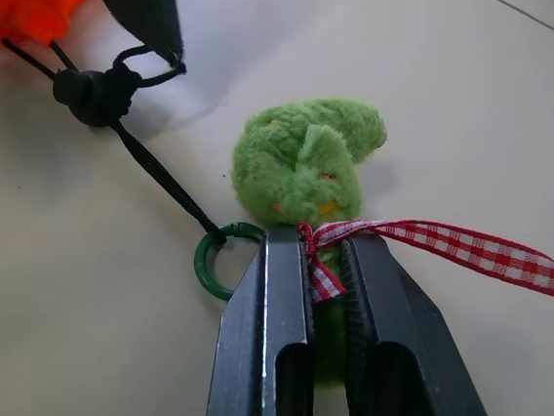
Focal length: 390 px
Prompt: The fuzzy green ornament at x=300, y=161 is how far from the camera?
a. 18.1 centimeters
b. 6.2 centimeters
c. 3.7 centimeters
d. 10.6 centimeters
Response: d

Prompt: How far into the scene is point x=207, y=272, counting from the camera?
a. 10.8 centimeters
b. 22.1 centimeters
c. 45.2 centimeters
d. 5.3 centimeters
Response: a

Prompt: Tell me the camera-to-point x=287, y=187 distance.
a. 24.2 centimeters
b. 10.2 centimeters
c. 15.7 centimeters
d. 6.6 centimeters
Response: b

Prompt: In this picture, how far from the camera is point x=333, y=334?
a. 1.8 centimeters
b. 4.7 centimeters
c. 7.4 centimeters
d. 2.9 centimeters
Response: c

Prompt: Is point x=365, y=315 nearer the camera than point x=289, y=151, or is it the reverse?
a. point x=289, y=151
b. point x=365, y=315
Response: b

